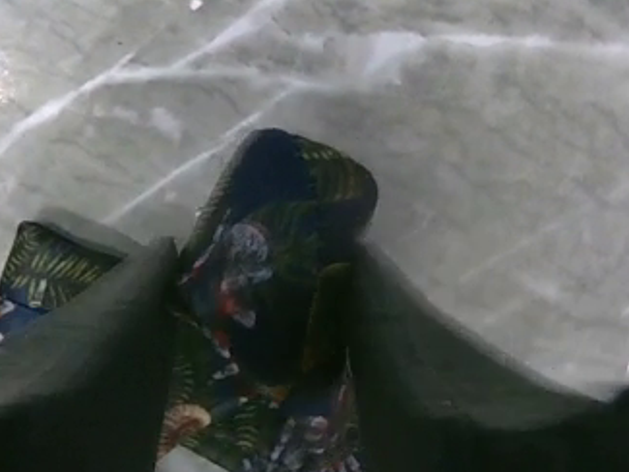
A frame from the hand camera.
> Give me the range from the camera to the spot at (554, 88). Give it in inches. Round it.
about 7 inches
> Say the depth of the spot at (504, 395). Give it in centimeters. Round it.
about 8 centimeters
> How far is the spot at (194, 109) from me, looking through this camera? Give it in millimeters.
about 181 millimeters
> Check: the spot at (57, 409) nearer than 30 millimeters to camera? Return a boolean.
false
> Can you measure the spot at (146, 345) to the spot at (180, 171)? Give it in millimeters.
about 85 millimeters
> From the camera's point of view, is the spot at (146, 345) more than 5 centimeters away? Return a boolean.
true
